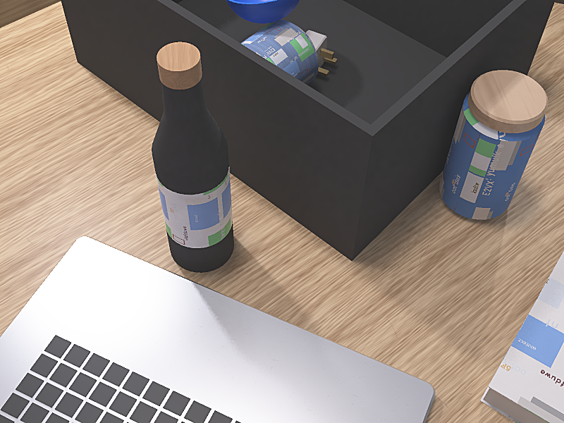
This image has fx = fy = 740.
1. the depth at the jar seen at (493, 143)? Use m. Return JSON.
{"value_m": 0.628}
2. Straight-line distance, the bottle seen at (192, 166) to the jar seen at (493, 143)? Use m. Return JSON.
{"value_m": 0.257}
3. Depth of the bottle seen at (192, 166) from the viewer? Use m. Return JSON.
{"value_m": 0.562}
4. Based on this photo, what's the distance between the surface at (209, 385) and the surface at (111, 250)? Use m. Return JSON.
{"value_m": 0.163}
